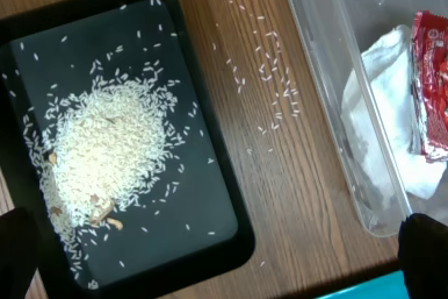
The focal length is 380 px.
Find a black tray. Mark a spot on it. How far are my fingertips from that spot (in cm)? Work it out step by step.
Where the fingertips would meet: at (218, 229), depth ≈ 9.5 cm
Black tray: at (170, 256), depth ≈ 36.9 cm
Forward = object depth − fingertip depth = 36.9 − 9.5 = 27.4 cm
Right of the fingertips ≈ -5.0 cm
Down from the fingertips ≈ 12.3 cm
Straight-line distance = √(forward² + right² + down²) = √(27.4² + (-5.0)² + 12.3²) = 30.4 cm
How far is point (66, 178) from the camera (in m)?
0.35
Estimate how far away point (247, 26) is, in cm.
37.4
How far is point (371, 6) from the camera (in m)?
0.38
